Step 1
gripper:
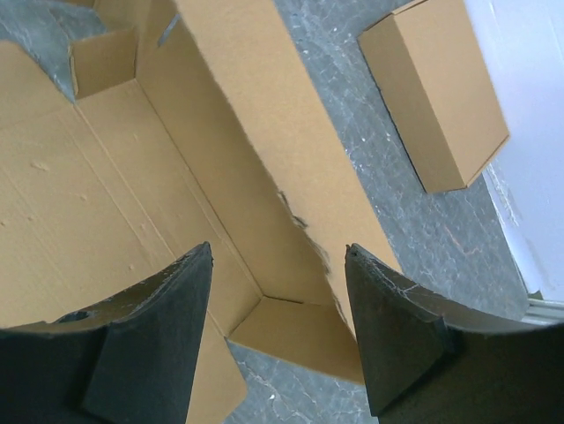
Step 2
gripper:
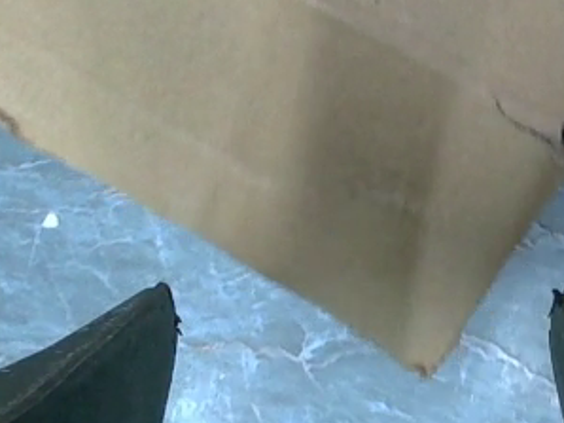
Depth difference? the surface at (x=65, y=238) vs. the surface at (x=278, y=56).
About 4 in
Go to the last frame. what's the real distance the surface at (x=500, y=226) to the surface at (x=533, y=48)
About 1 in
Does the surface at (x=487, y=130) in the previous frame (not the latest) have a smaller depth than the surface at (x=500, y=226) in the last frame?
No
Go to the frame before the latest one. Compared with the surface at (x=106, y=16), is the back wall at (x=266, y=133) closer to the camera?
Yes
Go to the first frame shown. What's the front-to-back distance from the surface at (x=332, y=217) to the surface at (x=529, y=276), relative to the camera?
About 20 in
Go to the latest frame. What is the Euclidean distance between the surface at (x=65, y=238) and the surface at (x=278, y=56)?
About 5 in
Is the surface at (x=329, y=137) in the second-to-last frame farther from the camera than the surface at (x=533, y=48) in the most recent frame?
Yes
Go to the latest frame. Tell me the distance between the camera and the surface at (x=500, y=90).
About 4 in
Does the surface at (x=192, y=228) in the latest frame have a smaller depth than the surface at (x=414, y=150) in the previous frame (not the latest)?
Yes
